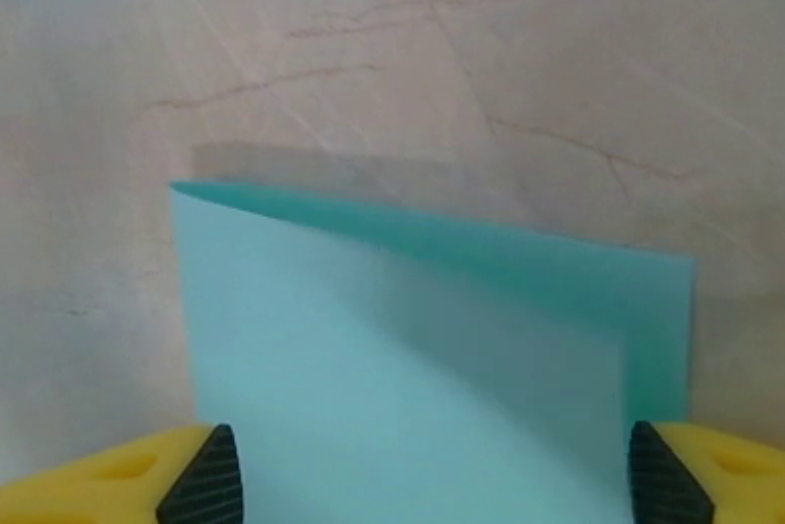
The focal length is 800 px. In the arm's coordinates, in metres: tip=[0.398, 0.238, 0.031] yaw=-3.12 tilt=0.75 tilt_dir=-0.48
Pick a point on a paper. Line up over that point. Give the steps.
Paper: at (431, 383)
Where the gripper would land: (523, 407)
Offset right in the picture ~ -0.016 m
Offset up in the picture ~ -0.001 m
Picture right, in the arm's axes = (cos(yaw), sin(yaw)) = (cos(-3.12), sin(-3.12)) = (-1.000, -0.022)
Picture up, in the arm's axes = (-sin(yaw), cos(yaw)) = (0.022, -1.000)
Move = offset right * picture right + offset up * picture up = -0.016 * (-1.000, -0.022) + (-0.001) * (0.022, -1.000) = (0.016, 0.001) m
Target = tip + move = (0.398, 0.238) + (0.016, 0.001) = (0.414, 0.239) m
Length of the move = sqrt(0.016**2 + 0.001**2) = 0.016 m
Lined up to begin with (within 0.02 m)? 0.016 < 0.02, so yes
